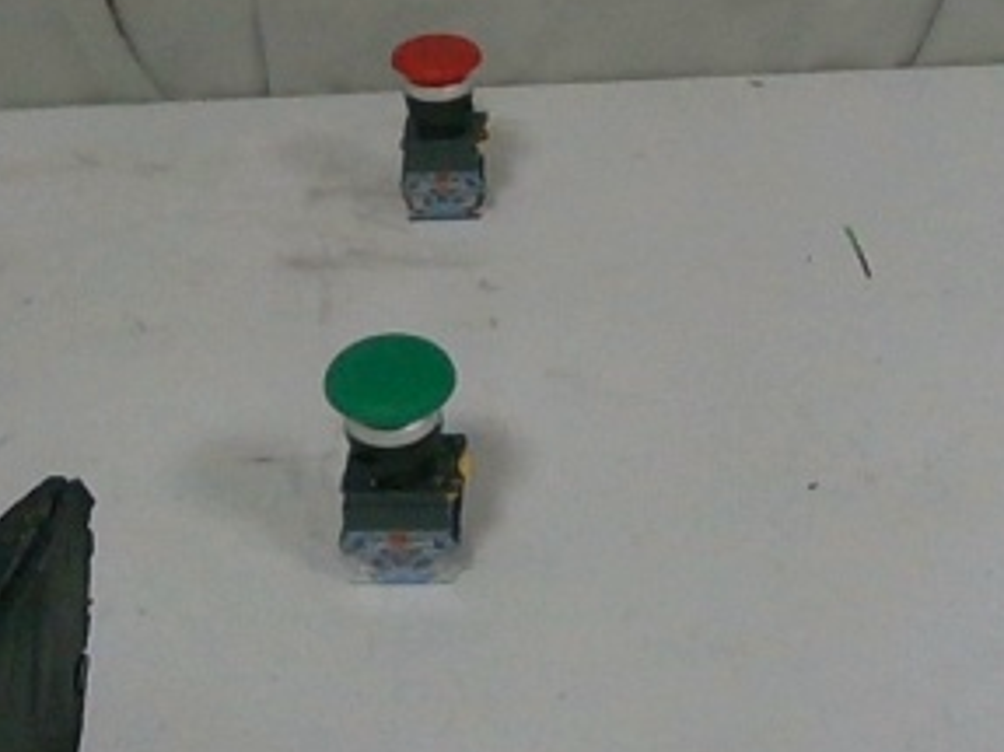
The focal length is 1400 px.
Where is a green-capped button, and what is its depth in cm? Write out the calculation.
Position in the image: (393, 379)
Edges: (327, 381), (453, 381)
Span in the image = 453 - 327 = 126 px
Physical span ~ 3.6 cm
Depth = focal length * physical span / span in the image = 1400 * 3.6 / 126 = 40.0 cm
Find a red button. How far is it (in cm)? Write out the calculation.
Position in the image: (439, 57)
Edges: (393, 61), (481, 61)
Span in the image = 481 - 393 = 88 px
Physical span ~ 3.7 cm
Depth = focal length * physical span / span in the image = 1400 * 3.7 / 88 = 58.9 cm
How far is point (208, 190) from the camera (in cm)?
64.1
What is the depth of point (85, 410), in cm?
51.1
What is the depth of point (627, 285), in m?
0.568
